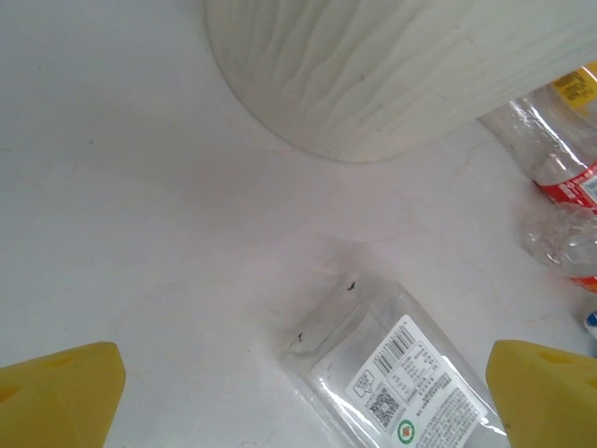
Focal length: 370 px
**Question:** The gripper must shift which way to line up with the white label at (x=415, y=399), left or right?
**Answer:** Right.

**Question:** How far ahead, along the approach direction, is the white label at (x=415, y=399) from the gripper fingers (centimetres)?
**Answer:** Approx. 8cm.

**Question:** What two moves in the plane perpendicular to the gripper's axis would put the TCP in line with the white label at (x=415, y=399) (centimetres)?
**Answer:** 7cm to the right, 12cm down.

